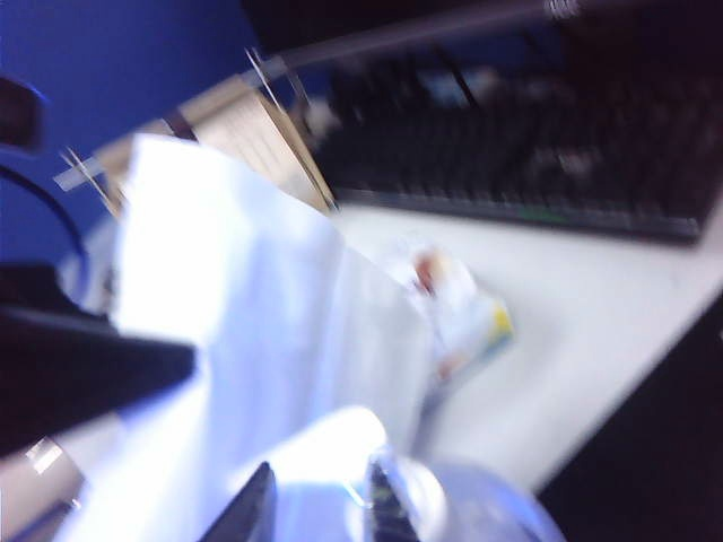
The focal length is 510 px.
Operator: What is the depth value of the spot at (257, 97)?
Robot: 519 millimeters.
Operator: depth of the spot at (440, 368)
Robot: 303 millimeters.
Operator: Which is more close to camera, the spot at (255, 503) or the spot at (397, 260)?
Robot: The spot at (255, 503).
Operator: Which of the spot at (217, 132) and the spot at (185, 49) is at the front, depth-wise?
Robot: The spot at (217, 132).
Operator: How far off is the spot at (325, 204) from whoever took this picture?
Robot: 555 millimeters.
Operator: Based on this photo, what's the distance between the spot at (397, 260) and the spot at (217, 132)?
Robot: 289 millimeters.
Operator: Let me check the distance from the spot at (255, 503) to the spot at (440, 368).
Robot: 230 millimeters.
